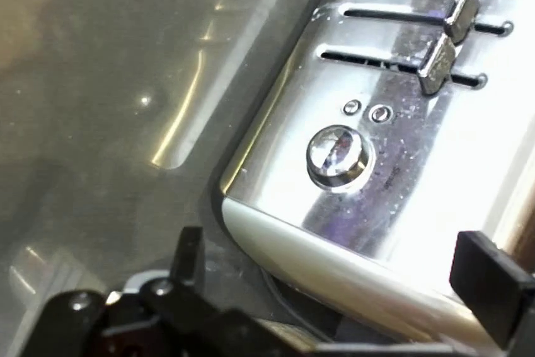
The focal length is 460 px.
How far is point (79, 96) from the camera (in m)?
0.26
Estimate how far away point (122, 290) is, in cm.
32.2
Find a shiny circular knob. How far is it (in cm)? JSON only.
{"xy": [338, 153], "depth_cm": 27.9}
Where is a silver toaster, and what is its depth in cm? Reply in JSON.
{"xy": [450, 122], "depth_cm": 26.1}
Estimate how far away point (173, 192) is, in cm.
32.7
